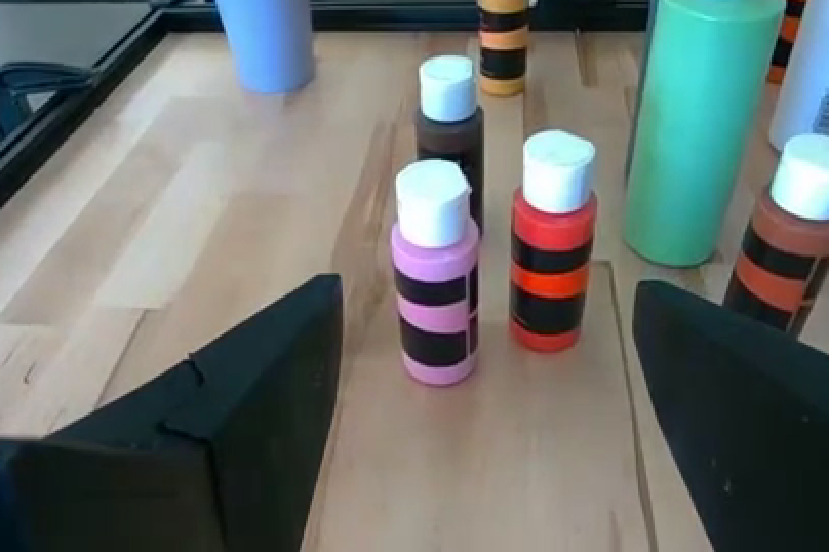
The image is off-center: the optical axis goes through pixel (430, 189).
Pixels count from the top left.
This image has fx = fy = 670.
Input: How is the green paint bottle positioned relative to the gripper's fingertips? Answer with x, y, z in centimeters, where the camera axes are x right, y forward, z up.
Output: (10.2, 14.9, 8.9)
